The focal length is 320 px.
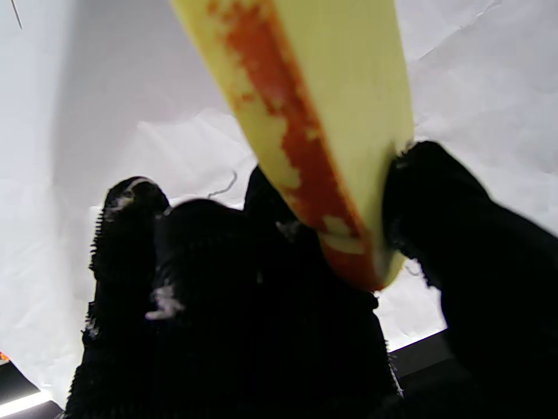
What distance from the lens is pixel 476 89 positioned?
0.566m

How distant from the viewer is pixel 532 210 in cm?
66.4

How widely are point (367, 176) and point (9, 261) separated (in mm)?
800

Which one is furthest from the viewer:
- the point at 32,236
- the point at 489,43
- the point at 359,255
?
the point at 32,236

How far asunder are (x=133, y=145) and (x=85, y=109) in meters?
0.109

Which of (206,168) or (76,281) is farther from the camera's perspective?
(76,281)

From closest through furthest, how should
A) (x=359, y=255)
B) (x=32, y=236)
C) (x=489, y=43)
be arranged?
(x=359, y=255)
(x=489, y=43)
(x=32, y=236)

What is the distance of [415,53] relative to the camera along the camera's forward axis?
0.535 metres

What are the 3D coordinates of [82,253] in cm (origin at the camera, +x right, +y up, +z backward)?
(-41.4, -9.3, -65.0)

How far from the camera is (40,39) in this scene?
20.80 inches

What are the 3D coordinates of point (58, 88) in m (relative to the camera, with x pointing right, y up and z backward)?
(-0.401, 0.220, -0.559)

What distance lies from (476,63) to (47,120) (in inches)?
30.28

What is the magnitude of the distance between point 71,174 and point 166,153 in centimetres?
20.3

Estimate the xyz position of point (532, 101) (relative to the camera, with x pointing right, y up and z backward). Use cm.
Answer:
(45.5, 19.4, -58.5)

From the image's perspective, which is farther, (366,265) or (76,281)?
(76,281)

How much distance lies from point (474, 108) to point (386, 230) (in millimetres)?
621

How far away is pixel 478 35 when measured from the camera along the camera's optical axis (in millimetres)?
539

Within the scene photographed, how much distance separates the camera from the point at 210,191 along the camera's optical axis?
596 mm

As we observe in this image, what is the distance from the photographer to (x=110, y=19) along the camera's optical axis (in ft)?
1.736

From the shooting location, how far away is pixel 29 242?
62.3 cm

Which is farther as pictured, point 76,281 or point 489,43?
point 76,281

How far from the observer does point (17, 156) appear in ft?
1.880

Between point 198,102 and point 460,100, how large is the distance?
1.506 ft
